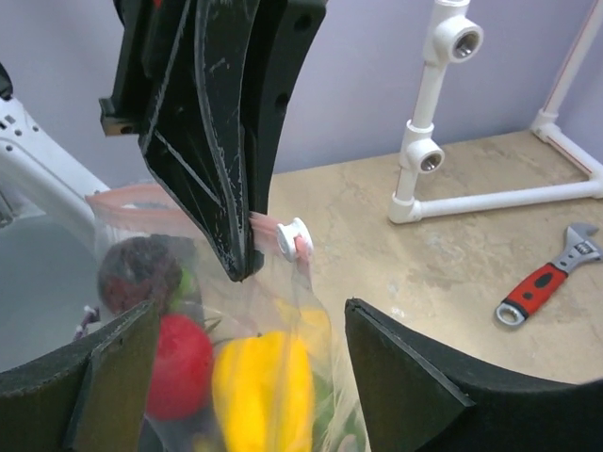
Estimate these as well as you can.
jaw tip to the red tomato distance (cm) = 16.5
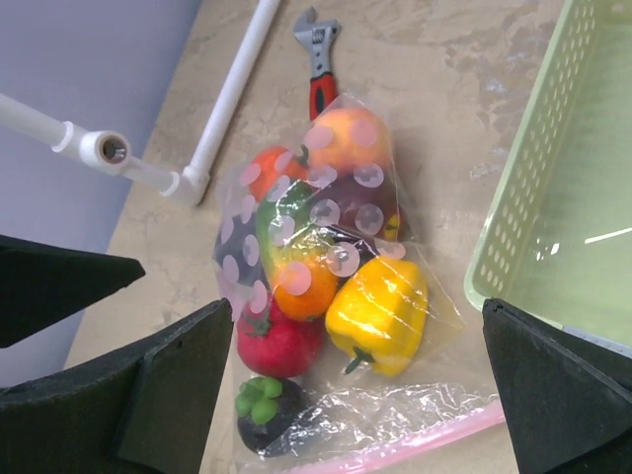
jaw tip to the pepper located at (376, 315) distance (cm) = 17.7
